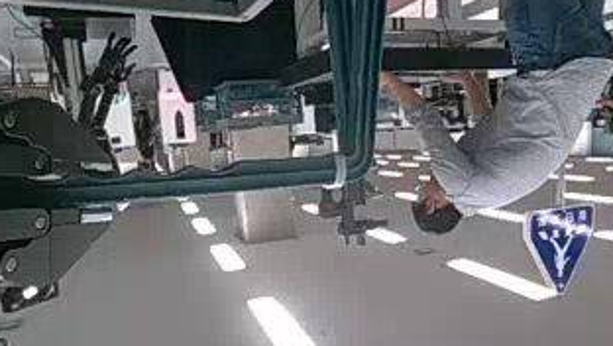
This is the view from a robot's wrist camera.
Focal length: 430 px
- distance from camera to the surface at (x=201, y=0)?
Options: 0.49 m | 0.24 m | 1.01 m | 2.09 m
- 0.49 m
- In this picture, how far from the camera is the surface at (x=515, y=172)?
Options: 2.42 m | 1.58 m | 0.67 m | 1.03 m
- 1.58 m
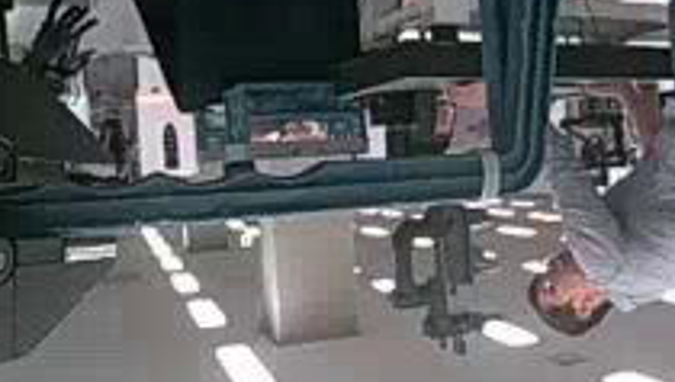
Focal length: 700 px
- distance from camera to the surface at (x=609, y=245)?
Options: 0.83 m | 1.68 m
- 1.68 m
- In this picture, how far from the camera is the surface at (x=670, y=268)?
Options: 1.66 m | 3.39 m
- 1.66 m
